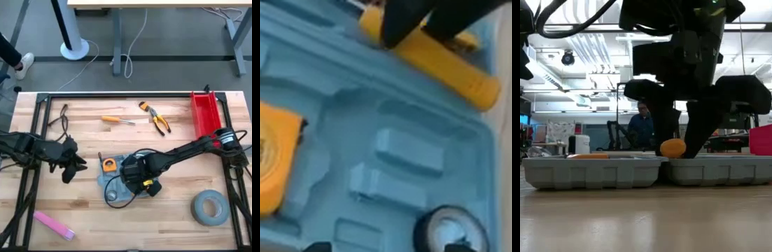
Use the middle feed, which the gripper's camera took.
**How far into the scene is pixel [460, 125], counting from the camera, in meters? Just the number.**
0.331

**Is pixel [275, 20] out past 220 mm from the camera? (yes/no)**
yes

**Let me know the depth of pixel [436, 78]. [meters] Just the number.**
0.328

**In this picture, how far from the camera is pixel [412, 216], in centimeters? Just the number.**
28.8

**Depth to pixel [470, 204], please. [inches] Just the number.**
12.3

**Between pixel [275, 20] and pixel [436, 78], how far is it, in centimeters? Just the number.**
11.0

